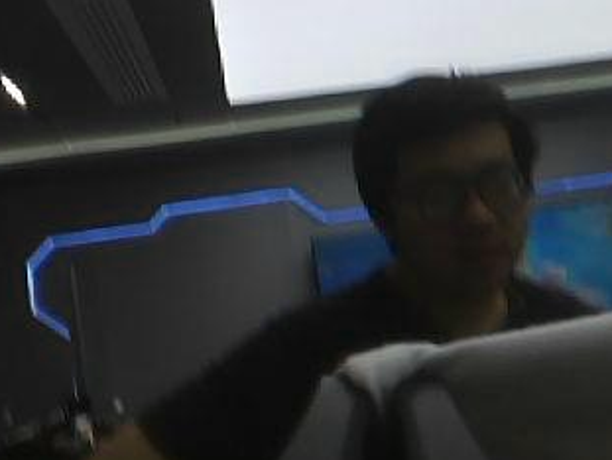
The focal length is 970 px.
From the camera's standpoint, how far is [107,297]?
8.132 ft

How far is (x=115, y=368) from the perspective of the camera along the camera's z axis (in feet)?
7.99

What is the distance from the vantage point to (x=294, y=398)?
77.3 cm

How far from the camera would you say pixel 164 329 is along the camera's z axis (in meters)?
2.46

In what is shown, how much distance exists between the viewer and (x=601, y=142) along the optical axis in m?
2.49

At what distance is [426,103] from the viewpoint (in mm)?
720

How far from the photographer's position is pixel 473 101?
717mm

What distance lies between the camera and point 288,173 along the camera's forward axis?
2.53 metres
